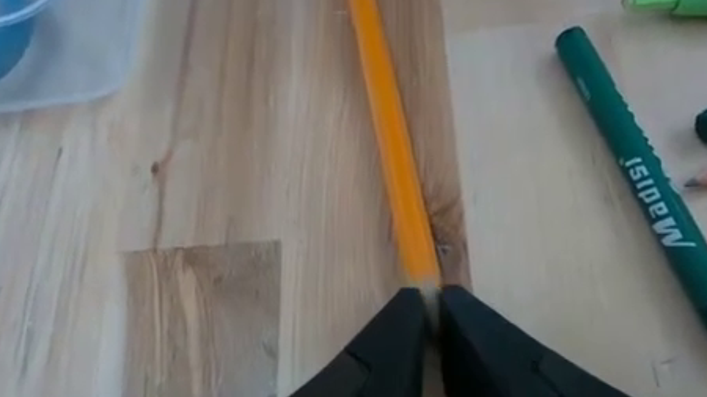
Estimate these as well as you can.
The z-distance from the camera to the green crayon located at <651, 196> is 10.6 cm.
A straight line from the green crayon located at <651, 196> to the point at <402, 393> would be 7.8 cm long.
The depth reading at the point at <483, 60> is 13.5 cm.
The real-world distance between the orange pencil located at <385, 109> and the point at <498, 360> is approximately 7.7 cm.
